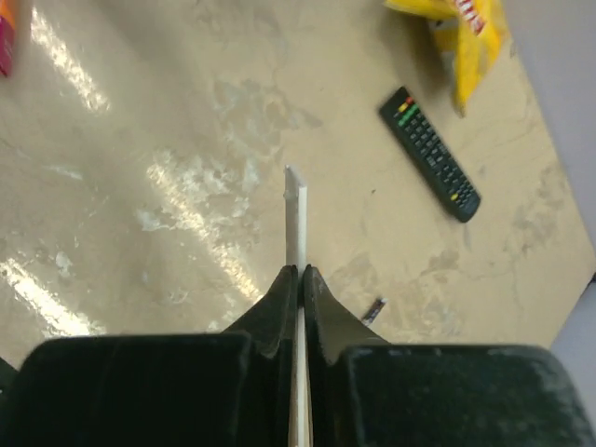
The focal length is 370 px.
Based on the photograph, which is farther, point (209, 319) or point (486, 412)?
point (209, 319)

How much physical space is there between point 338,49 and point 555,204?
1.525 feet

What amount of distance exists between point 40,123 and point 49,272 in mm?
112

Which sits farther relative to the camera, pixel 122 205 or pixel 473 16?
pixel 473 16

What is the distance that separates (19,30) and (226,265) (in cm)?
23.6

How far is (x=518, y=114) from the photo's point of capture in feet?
1.800

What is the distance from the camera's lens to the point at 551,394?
0.031 meters

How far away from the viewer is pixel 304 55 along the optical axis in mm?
374

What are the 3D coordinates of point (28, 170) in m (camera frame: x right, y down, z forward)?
(-0.205, -0.043, 0.267)

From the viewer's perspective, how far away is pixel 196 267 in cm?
32.9

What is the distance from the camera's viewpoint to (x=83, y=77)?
282 mm

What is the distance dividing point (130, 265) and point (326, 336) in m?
0.271

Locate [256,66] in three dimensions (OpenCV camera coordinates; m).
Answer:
(-0.047, -0.156, 0.349)

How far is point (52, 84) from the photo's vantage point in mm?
273

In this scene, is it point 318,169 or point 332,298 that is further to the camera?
point 318,169

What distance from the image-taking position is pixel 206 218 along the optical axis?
33.2 centimetres

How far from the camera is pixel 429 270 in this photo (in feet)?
1.539

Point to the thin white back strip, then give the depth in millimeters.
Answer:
(295, 206), 134 millimeters
